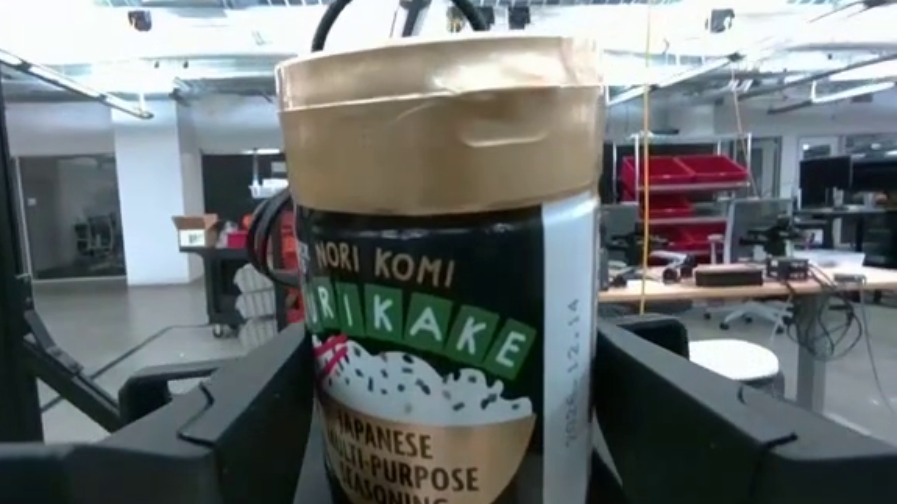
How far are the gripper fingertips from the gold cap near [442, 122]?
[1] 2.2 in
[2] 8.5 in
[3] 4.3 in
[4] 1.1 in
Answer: [1]
